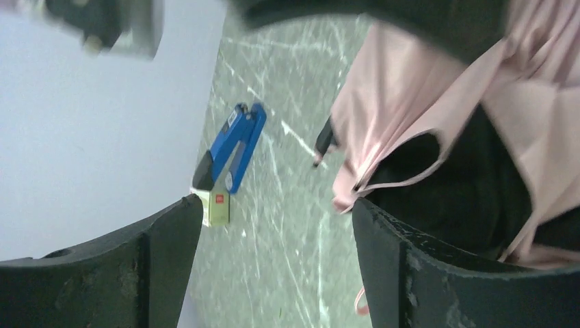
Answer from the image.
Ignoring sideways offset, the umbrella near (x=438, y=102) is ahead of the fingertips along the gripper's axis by 2.9 centimeters.
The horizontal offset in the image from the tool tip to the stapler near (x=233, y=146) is 6.9 centimeters left.
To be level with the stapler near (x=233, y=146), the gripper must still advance 18.5 centimeters.
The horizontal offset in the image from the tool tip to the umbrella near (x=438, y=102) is 7.5 centimeters right.
